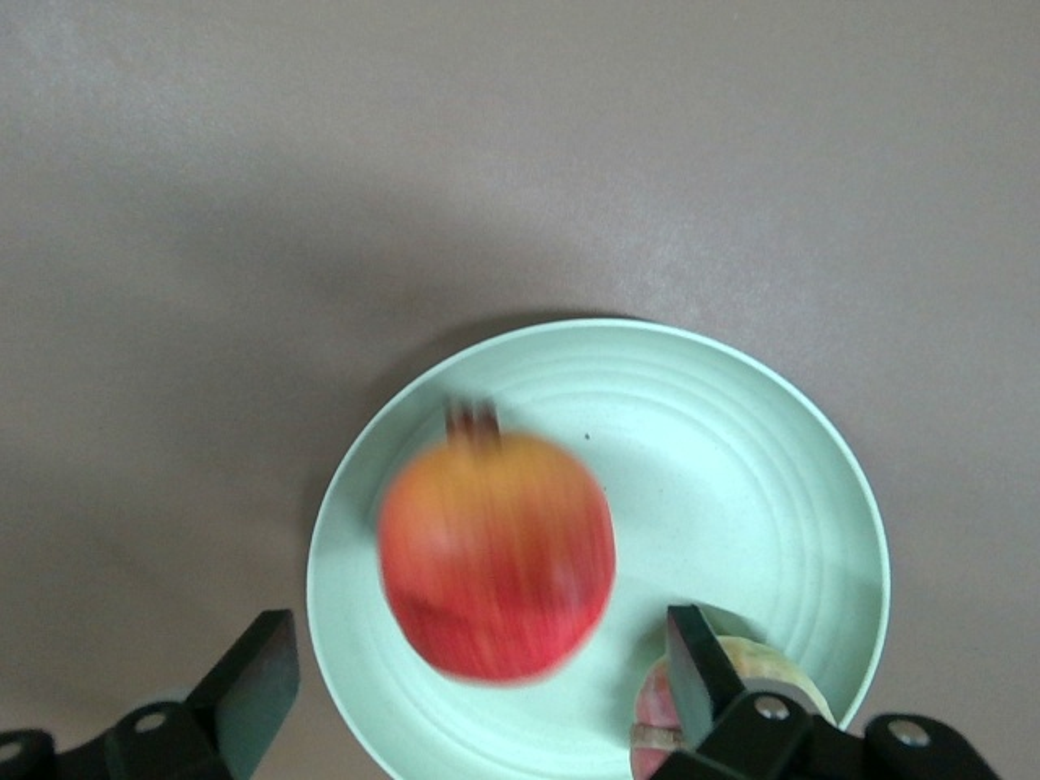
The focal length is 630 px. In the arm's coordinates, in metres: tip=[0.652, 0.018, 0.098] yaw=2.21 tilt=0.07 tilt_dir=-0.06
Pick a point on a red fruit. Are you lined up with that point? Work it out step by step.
Red fruit: at (496, 535)
Spot straight below the gripper: (485, 605)
Error right in the picture ≈ 0.003 m
Error up in the picture ≈ 0.019 m
Picture right, in the arm's axes = (cos(yaw), sin(yaw)) = (cos(2.21), sin(2.21)) = (-0.597, 0.803)
Picture up, in the arm's axes = (-sin(yaw), cos(yaw)) = (-0.803, -0.597)
Move = error right · picture right + error up · picture up = 0.003 · (-0.597, 0.803) + 0.019 · (-0.803, -0.597) = (-0.017, -0.009) m
Goal = tip + move = (0.652, 0.018) + (-0.017, -0.009) = (0.635, 0.009) m
Length of the move = √((-0.017)² + (-0.009)²) = 0.019 m
Lined up (within 0.02 m)? 0.019 < 0.02, so yes
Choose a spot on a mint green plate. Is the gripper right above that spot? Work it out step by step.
Mint green plate: at (745, 511)
Spot straight below the gripper: (485, 605)
Error right in the picture ≈ 0.095 m
Error up in the picture ≈ -0.002 m
Picture right, in the arm's axes = (cos(yaw), sin(yaw)) = (cos(2.21), sin(2.21)) = (-0.597, 0.803)
Picture up, in the arm's axes = (-sin(yaw), cos(yaw)) = (-0.803, -0.597)
Move = error right · picture right + error up · picture up = 0.095 · (-0.597, 0.803) + (-0.002) · (-0.803, -0.597) = (-0.055, 0.077) m
Goal = tip + move = (0.652, 0.018) + (-0.055, 0.077) = (0.597, 0.095) m
Length of the move = √((-0.055)² + 0.077²) = 0.095 m
Lined up (within 0.02 m)? 0.095 ≥ 0.02, so no
